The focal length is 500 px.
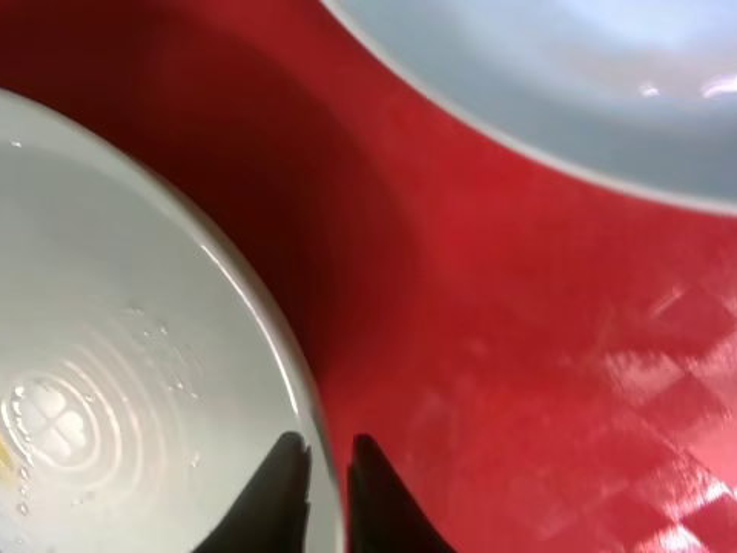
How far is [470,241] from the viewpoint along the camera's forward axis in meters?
0.100

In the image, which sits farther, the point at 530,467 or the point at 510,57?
the point at 530,467

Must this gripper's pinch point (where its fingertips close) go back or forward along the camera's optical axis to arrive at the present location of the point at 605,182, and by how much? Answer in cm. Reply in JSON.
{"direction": "back", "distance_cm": 2.1}

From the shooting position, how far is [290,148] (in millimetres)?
103

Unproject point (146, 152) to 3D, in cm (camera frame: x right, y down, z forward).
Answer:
(-5.1, -2.8, 11.0)

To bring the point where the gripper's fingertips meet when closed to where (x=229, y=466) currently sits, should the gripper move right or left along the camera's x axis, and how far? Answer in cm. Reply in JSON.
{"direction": "left", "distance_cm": 2.6}

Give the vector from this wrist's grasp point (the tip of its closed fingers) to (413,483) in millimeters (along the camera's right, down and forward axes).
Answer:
(19, 15, 26)

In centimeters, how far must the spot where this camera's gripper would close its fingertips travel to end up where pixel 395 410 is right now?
2.6

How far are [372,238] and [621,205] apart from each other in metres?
0.046

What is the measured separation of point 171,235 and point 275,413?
0.047 m

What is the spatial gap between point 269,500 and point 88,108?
0.319ft

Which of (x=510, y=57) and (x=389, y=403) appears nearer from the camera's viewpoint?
(x=510, y=57)

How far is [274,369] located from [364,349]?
2.1cm

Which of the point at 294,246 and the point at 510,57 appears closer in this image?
the point at 510,57

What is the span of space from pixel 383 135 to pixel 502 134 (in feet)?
0.101

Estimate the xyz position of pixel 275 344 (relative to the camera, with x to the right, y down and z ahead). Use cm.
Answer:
(-2.0, 1.5, 10.7)

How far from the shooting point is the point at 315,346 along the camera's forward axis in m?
0.115

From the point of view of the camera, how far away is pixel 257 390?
4.44 inches

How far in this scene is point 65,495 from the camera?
13.8 cm

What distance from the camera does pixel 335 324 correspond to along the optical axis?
112 millimetres

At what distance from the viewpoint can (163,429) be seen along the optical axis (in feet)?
0.404

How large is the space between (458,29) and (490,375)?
6.7cm

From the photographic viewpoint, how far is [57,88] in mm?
110

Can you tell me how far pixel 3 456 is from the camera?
0.453 feet

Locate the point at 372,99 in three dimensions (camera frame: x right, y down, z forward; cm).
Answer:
(0.1, -3.4, 9.7)
